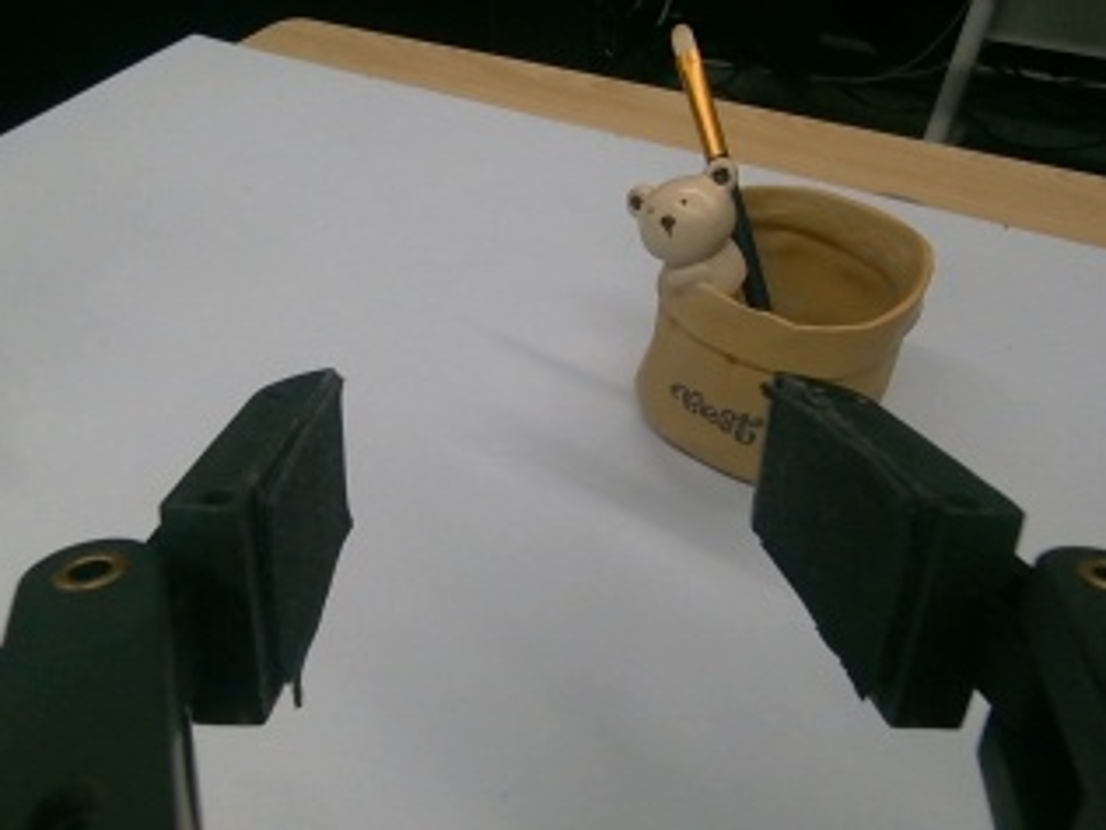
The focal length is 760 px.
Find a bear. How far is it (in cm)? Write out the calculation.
Position in the image: (680, 208)
Opposite edges: (681, 175), (689, 284)
Apparent size = √((689 - 681)² + (284 - 175)²) = 109 px
Actual size ≈ 3.1 cm
Distance from the camera = focal length × actual size / apparent size = 760 × 3.1 / 109 = 21.6 cm
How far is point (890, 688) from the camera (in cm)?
7.8
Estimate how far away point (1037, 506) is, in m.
0.25
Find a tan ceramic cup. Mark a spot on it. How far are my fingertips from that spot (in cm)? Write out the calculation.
Where the fingertips would meet: at (551, 468), depth ≈ 11.2 cm
Tan ceramic cup: at (845, 260), depth ≈ 25.7 cm
Ahead = object depth - fingertip depth = 25.7 - 11.2 = 14.5 cm
Right of the fingertips ≈ 11.2 cm
Down from the fingertips ≈ -6.0 cm
Distance = √(ahead² + right² + down²) = √(14.5² + 11.2² + (-6.0)²) = 19.3 cm
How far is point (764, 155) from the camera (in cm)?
44.8
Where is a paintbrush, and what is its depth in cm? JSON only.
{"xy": [687, 50], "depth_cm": 24.5}
